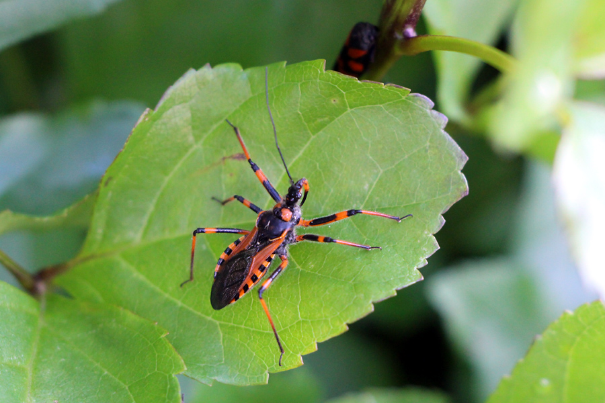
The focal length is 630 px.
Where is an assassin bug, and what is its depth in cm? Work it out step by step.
Location: (265, 236)
Opposite edges: (217, 309), (306, 180)
Span in the image = sqrt((306 - 217)^2 + (309 - 180)^2) = 157 px
Real span: about 1.9 cm
Depth = focal length * real span / span in the image = 630 * 1.9 / 157 = 7.6 cm
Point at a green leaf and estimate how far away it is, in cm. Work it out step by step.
Location: (210, 164)
Opposite edges: (68, 289), (448, 138)
Span in the image = sqrt((448 - 68)^2 + (289 - 138)^2) = 409 px
Real span: about 4.2 cm
Depth = focal length * real span / span in the image = 630 * 4.2 / 409 = 6.5 cm
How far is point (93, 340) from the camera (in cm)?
6.5
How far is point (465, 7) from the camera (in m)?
0.078
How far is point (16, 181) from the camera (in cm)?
8.5
